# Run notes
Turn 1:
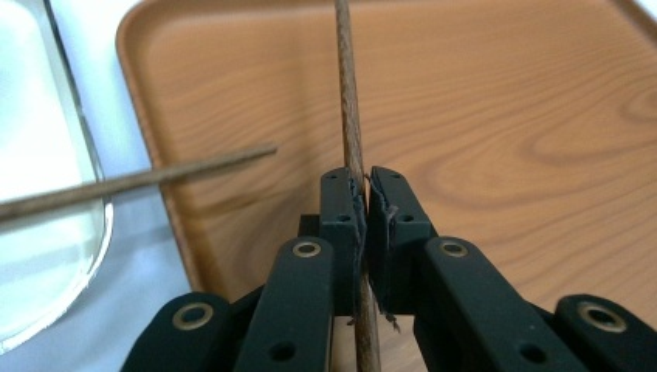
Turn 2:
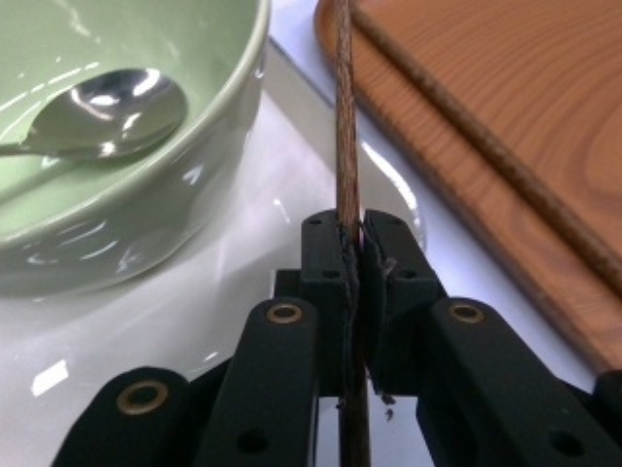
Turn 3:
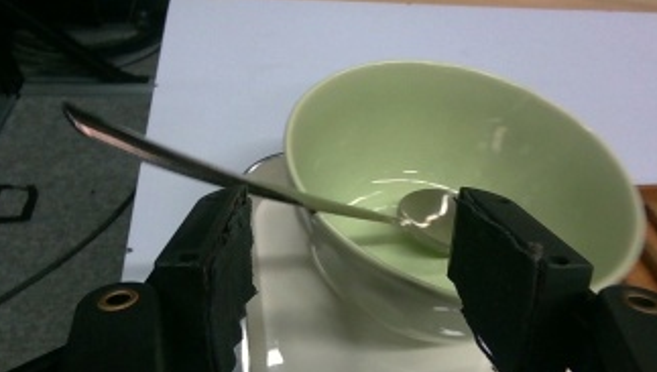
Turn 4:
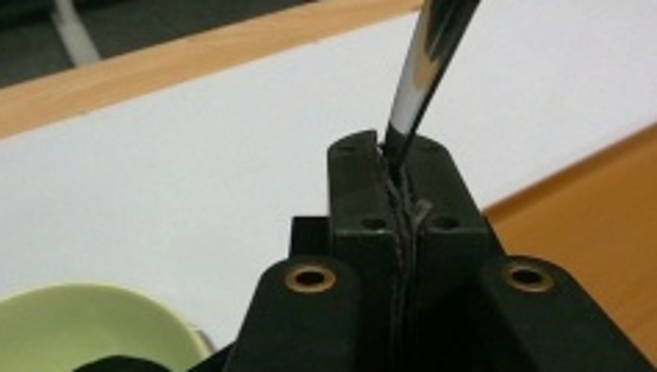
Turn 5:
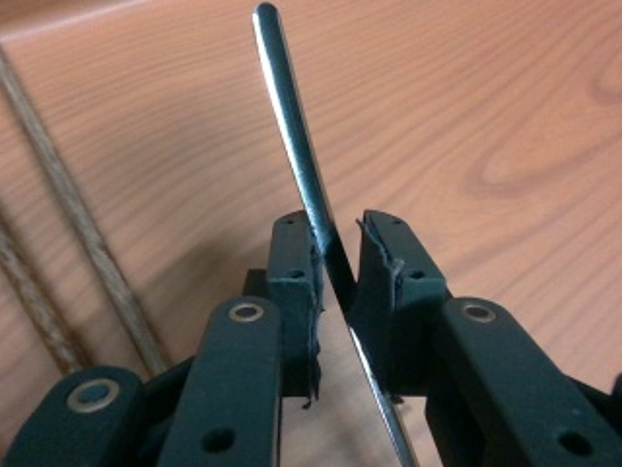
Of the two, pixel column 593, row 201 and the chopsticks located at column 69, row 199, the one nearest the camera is the chopsticks located at column 69, row 199.
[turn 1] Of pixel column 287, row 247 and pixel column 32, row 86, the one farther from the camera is pixel column 32, row 86.
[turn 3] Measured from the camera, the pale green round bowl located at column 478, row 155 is 20.9 centimetres away.
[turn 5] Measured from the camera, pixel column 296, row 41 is 15.3 centimetres away.
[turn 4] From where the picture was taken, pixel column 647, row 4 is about 58.4 centimetres away.
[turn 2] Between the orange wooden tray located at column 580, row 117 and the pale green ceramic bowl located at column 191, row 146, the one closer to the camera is the pale green ceramic bowl.
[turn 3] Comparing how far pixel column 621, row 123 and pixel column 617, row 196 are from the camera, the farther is pixel column 621, row 123.
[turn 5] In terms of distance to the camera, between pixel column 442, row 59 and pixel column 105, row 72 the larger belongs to pixel column 442, row 59.
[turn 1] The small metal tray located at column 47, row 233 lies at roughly 10.3 centimetres from the camera.
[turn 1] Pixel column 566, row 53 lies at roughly 22.9 centimetres from the camera.
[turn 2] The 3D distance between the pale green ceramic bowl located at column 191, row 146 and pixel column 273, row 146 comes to 7.9 centimetres.
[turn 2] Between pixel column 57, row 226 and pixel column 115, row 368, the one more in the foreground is pixel column 57, row 226.
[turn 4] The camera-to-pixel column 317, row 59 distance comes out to 49.6 centimetres.
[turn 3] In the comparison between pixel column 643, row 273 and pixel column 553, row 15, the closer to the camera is pixel column 643, row 273.
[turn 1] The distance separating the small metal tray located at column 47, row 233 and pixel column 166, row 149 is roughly 4.4 centimetres.
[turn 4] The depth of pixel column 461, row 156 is 41.2 centimetres.
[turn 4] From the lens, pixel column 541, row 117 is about 44.7 centimetres away.
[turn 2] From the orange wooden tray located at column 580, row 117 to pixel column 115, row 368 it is 17.9 centimetres.
